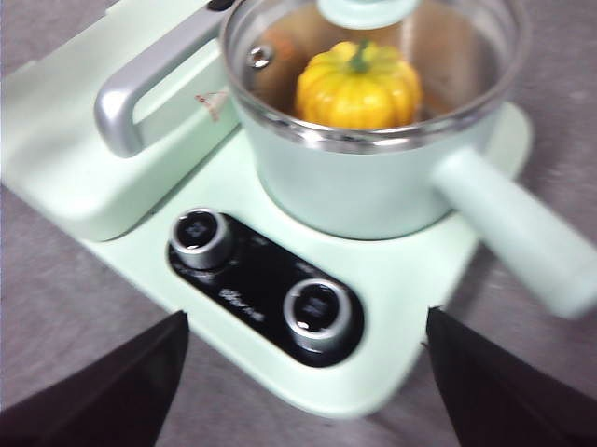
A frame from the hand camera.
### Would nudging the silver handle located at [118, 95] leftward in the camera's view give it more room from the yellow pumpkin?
Yes.

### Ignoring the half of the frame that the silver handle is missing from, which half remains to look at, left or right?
Left.

